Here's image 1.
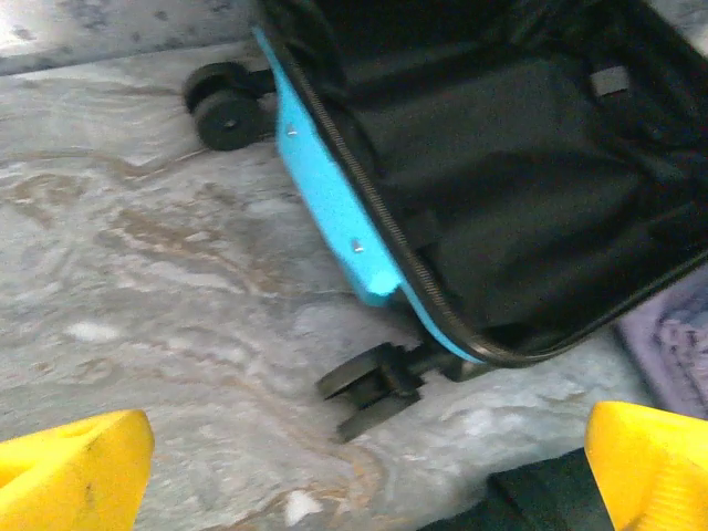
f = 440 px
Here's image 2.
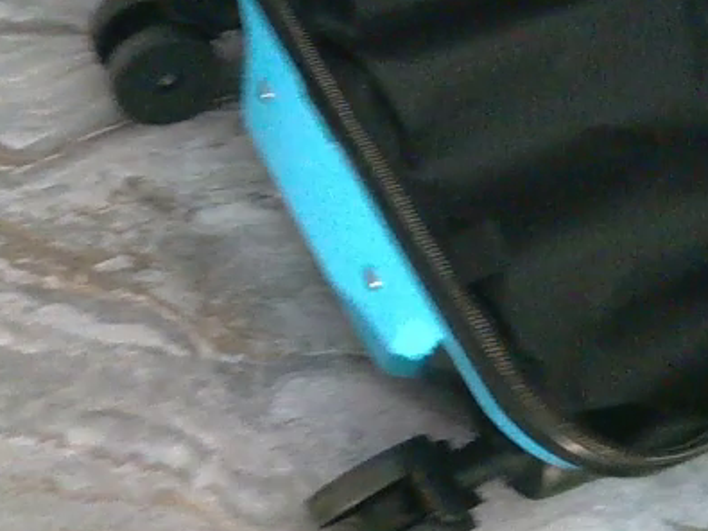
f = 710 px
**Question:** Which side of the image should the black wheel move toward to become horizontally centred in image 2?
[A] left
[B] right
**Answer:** B

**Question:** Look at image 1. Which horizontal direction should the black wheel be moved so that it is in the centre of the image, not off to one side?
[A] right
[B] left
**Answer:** A

